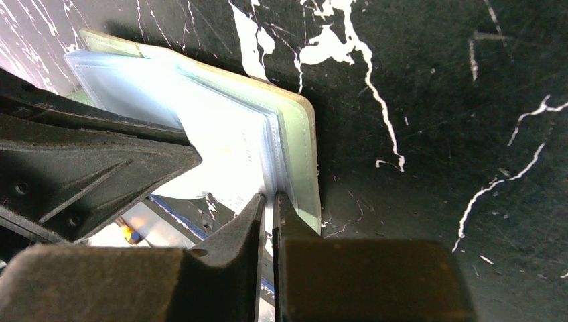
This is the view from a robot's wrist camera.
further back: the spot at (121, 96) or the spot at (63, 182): the spot at (121, 96)
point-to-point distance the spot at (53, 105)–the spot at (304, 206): 13 cm
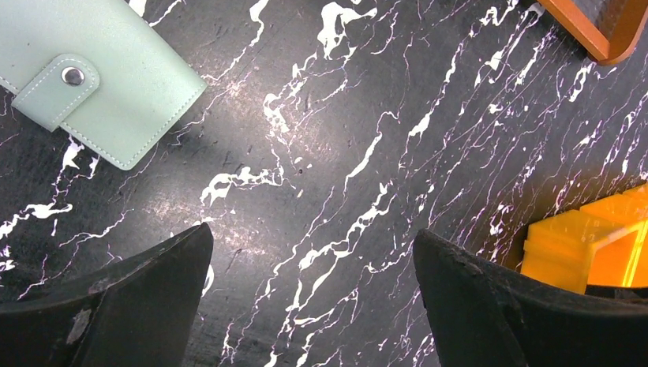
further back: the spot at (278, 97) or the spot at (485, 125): the spot at (485, 125)
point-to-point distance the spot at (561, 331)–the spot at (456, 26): 31 cm
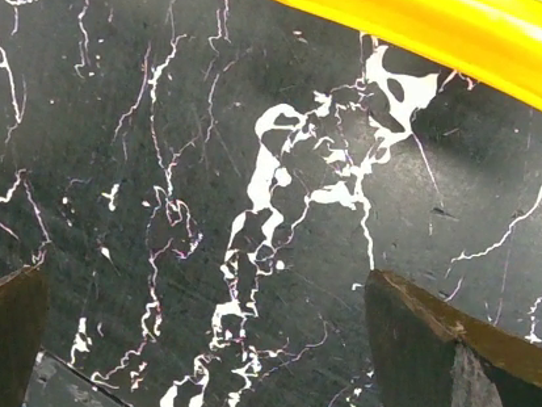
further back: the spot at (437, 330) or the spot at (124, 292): the spot at (124, 292)
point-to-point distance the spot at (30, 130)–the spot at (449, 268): 21 cm
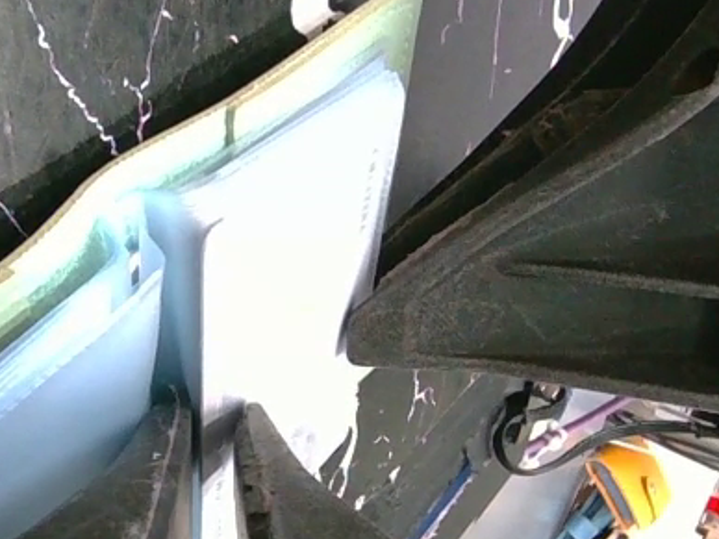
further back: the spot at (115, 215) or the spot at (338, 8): the spot at (338, 8)
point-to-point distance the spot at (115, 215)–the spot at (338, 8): 6 cm
